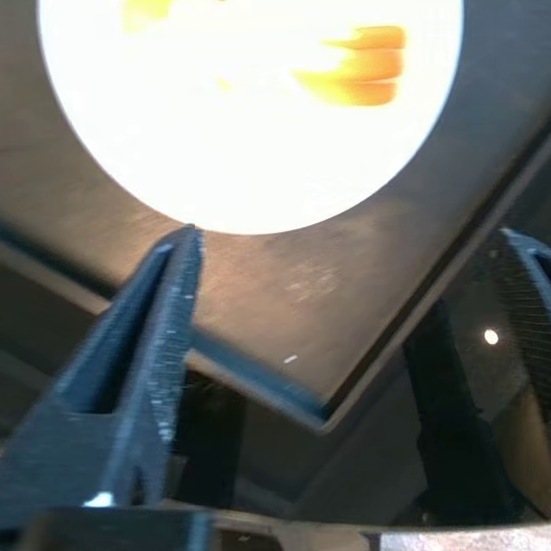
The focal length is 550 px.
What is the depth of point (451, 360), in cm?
24.9
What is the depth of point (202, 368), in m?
0.250
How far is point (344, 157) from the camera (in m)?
0.189
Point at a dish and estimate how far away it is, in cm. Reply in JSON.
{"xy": [249, 82], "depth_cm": 19.0}
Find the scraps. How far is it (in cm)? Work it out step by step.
Location: (357, 65)
Edge pixels: (349, 37), (349, 105)
Apparent size = 105 - 37 = 68 px
Real size ≈ 2.2 cm
Depth = focal length * real size / apparent size = 550 * 2.2 / 68 = 17.8 cm
